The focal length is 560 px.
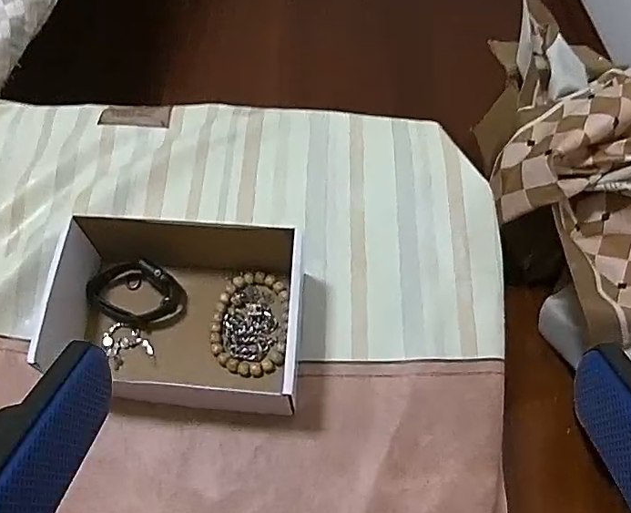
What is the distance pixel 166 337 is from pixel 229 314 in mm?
54

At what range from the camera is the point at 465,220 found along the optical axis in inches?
18.20

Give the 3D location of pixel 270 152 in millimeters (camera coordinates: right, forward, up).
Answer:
(-41, 505, 94)

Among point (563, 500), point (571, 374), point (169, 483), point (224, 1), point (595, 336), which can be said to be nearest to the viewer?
point (169, 483)

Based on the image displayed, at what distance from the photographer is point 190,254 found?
43.1cm

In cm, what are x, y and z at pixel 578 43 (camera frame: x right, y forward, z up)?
(64.4, 119.3, 50.8)

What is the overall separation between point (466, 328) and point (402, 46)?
37.17 inches

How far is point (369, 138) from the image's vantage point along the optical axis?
506 millimetres

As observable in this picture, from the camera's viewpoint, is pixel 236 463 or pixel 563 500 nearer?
pixel 236 463

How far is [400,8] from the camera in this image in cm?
126.4

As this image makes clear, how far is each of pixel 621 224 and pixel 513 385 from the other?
301mm

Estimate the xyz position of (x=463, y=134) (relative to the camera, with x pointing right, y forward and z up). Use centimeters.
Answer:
(30.0, 108.9, 24.3)

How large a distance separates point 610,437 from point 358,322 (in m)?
0.34

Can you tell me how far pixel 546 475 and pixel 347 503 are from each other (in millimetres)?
542

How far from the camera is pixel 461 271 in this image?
1.469 feet

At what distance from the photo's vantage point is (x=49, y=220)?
0.46 meters

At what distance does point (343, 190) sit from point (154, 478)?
284 millimetres

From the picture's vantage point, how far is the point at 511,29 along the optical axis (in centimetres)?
123.6

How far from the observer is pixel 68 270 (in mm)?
392

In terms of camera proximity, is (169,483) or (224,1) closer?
(169,483)

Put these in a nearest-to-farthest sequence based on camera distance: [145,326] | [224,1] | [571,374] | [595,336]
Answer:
[145,326] < [595,336] < [571,374] < [224,1]

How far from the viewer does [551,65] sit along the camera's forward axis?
2.836 ft

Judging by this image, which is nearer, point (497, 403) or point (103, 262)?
point (497, 403)
